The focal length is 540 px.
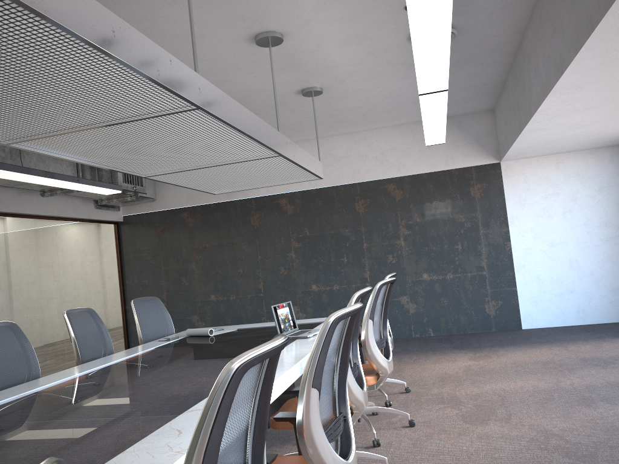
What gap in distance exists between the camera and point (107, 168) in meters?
4.39

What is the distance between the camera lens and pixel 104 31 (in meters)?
2.18

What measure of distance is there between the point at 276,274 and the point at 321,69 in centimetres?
414

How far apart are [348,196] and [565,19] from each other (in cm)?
514

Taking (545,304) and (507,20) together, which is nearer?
(507,20)

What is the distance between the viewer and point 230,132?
12.3 feet

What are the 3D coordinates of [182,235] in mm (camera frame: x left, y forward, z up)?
(2225, 9372, -69)

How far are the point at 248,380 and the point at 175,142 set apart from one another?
2693 millimetres

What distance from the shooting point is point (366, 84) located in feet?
20.7

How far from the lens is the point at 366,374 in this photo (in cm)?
405

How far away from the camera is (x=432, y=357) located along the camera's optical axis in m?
6.65

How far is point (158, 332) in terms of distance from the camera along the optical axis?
18.9ft

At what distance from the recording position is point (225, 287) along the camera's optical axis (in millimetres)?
9159

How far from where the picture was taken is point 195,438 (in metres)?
1.22

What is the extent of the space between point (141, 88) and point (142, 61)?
0.27m

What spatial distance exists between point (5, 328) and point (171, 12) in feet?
8.79

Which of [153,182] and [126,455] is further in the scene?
[153,182]

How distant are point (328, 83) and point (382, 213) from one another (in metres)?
2.98

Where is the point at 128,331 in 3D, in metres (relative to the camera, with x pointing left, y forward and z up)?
(3.23, 9.57, -1.78)

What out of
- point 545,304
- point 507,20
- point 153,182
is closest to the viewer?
point 507,20

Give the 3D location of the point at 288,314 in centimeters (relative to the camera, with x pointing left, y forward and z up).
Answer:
(18, 458, -70)

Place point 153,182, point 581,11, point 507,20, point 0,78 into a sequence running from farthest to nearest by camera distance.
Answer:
point 153,182, point 507,20, point 581,11, point 0,78

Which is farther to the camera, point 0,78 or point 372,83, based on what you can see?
point 372,83
